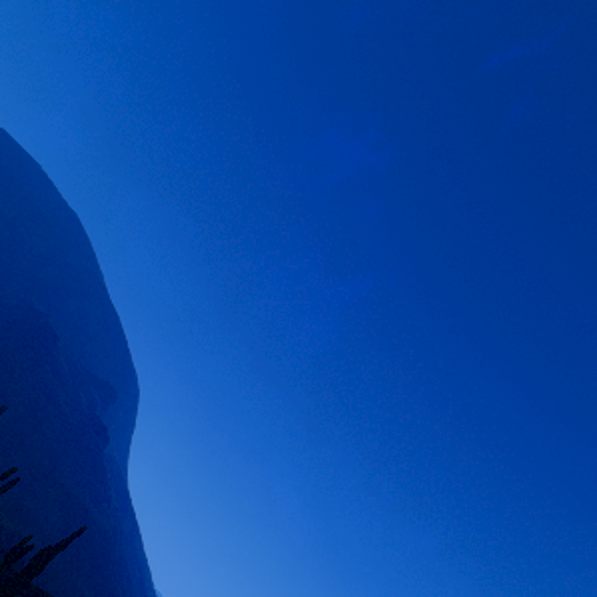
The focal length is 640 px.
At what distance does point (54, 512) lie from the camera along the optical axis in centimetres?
6152

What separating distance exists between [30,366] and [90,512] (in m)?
18.9

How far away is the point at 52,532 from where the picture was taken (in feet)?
196

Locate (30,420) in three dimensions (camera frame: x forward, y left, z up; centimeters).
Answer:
(6847, 2950, -1354)

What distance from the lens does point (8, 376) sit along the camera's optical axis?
69.8 meters

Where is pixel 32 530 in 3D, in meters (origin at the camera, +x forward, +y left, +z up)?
(57.97, 25.69, -22.27)

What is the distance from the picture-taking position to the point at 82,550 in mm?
62021

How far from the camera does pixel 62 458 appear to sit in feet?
231

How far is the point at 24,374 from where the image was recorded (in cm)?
7256

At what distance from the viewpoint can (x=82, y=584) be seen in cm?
5941

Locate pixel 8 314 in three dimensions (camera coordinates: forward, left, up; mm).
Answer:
(80323, 36258, -2410)

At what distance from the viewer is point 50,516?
60840 mm

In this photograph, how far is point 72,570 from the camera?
58.5 m
